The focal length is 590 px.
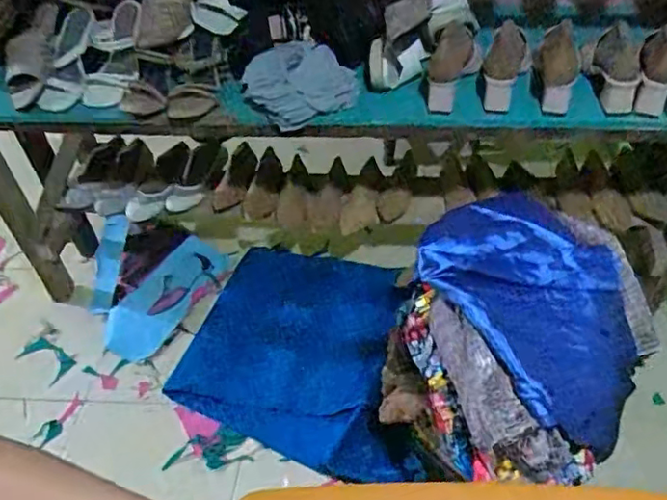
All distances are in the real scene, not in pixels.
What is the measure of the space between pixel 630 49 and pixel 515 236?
0.426 meters

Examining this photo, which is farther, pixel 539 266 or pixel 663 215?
pixel 663 215

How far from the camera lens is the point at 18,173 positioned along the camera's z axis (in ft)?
4.839

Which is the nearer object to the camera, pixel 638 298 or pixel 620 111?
pixel 638 298

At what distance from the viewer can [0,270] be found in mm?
1717

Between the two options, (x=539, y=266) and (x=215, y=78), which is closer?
(x=539, y=266)

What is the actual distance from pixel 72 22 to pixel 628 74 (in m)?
1.045

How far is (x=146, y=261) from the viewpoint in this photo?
1667mm

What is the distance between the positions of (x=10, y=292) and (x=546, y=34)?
1489 millimetres

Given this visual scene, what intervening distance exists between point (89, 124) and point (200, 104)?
8.64 inches

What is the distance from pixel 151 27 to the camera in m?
1.133

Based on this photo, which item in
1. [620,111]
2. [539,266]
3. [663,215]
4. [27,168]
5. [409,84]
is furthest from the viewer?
[27,168]

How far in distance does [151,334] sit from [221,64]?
69.6 centimetres

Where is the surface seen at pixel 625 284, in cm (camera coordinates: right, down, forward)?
(43.6, 5.2, 85.5)

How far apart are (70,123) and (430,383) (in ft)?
2.739

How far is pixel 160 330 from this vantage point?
4.944 feet

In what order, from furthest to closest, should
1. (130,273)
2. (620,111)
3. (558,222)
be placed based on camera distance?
(130,273) > (620,111) > (558,222)

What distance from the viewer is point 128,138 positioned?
1.542 metres

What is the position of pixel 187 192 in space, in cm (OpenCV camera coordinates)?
(-35.4, -14.0, 148.6)

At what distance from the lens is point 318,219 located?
1571 mm

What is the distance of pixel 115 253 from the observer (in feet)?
5.468

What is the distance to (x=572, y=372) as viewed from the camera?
2.461 feet

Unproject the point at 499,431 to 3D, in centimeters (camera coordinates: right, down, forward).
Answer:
(20.0, 21.8, 69.4)
